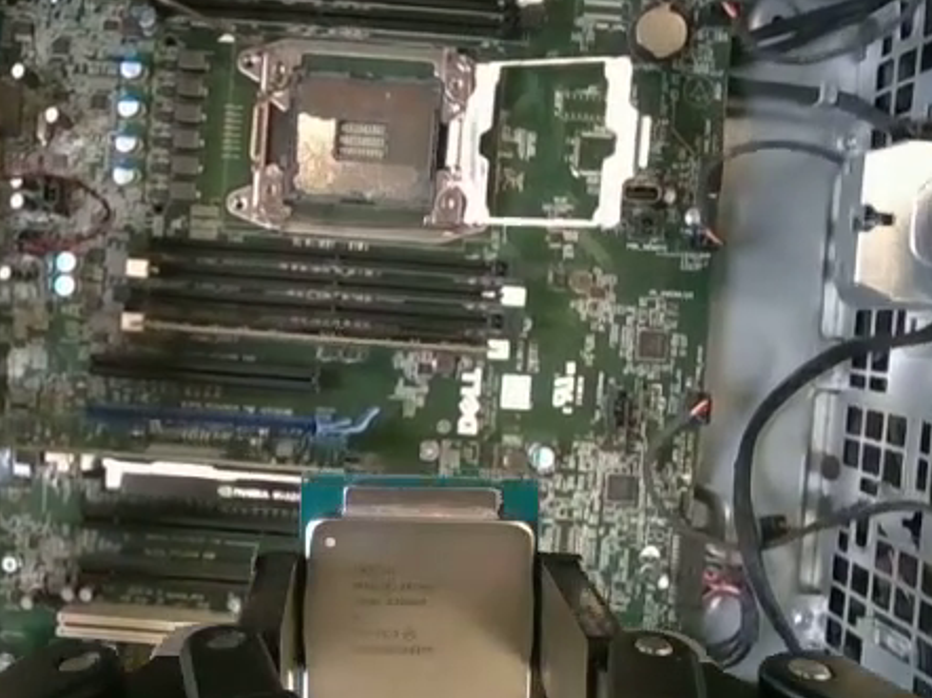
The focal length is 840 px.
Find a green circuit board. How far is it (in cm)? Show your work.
Pixel: (528, 338)
Endpoints: (0, 227), (707, 282)
Span in the image = sqrt((707 - 0)^2 + (282 - 227)^2) = 709 px
Actual span ≈ 28.3 cm
Distance from the camera = focal length * actual span / span in the image = 840 * 28.3 / 709 = 33.5 cm
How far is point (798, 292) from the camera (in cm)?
35.0
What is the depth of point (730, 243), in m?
0.348
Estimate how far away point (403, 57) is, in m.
0.329
